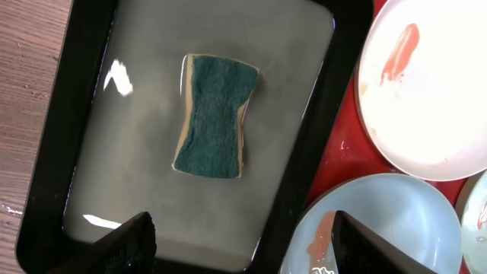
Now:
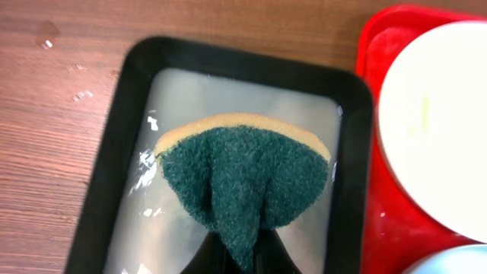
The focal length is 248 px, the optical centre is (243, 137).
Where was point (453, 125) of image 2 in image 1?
[433, 64]
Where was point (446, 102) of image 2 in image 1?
[436, 38]
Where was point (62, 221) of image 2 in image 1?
[32, 95]
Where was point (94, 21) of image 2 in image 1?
out of view
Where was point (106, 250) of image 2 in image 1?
[82, 129]
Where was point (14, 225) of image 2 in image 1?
out of view
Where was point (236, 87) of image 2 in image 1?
out of view
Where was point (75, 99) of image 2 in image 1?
out of view
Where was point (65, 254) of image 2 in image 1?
[39, 128]
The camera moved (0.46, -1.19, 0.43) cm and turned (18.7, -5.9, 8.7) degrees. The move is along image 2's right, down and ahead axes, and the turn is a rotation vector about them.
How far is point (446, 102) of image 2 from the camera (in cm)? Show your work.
Match in image 1: (436, 38)
Lens distortion: small
Without the rotation = (436, 38) rotated by (-18.7, 5.9, -8.7) degrees = (448, 90)
Shift in y = 90 - 102 = -12 px
Pixels from centre = 90 - 137 = -47 px
Depth = (focal length * move down - pixels from centre * move ahead) / shift = (248 * (-1.19) - (-47) * 0.43) / (-12) = (-295.12 - (-20.21)) / (-12) = -274.91 / (-12) = 22.9 cm
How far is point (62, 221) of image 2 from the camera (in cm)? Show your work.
Match in image 1: (32, 95)
Lens distortion: small
Without the rotation = (32, 95) rotated by (-18.7, 5.9, -8.7) degrees = (72, 205)
Shift in y = 205 - 221 = -16 px
Pixels from centre = 205 - 137 = 68 px
Depth = (focal length * move down - pixels from centre * move ahead) / shift = (248 * (-1.19) - 68 * 0.43) / (-16) = (-295.12 - 29.24) / (-16) = -324.36 / (-16) = 20.3 cm
